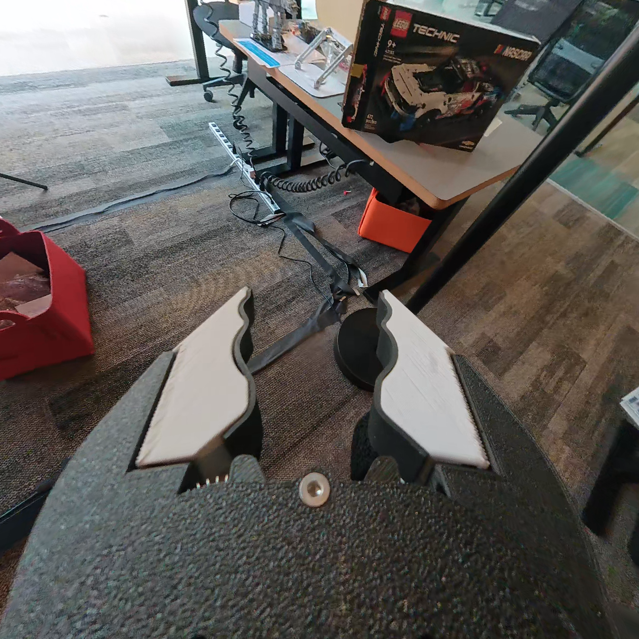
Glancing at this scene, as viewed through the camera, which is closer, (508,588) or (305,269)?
(508,588)

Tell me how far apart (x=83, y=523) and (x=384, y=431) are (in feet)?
0.215

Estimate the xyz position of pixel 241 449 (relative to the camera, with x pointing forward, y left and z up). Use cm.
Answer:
(6.9, 2.0, -3.4)

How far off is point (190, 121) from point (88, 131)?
2.006ft

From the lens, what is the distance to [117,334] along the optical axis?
107.5 cm

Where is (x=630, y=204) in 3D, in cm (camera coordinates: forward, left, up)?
(234.5, -272.0, 100.6)

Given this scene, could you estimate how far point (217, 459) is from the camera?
0.209 feet

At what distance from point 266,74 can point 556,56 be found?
9.237ft

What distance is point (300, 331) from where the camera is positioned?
1216 millimetres

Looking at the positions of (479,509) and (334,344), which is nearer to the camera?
(479,509)

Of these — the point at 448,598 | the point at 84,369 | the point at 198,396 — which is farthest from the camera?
the point at 84,369

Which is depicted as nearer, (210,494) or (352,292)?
(210,494)

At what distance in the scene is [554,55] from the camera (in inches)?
89.94

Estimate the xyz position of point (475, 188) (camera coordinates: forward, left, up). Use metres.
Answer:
(0.798, -0.464, 0.391)

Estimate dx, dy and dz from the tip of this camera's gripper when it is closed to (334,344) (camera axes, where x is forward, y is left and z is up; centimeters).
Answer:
(106.0, -6.7, -12.7)

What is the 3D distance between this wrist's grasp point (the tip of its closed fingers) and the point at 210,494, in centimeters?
11.4

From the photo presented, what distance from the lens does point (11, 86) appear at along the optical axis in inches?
68.03

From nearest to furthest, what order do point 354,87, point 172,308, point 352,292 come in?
point 354,87, point 172,308, point 352,292

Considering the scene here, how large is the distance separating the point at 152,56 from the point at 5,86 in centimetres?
105.7

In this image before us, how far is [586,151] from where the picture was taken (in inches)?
106.26

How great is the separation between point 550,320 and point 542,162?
1413mm

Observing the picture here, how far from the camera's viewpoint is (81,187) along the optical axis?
1.414 metres

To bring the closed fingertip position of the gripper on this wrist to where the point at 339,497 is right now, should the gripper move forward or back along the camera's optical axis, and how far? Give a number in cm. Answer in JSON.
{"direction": "back", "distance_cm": 10.2}

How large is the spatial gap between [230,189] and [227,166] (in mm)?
213

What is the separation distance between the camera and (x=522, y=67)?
70.9cm

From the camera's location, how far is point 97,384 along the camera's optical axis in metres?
0.972

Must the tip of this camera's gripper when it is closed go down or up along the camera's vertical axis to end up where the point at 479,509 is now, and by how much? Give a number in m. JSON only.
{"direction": "down", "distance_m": 0.052}
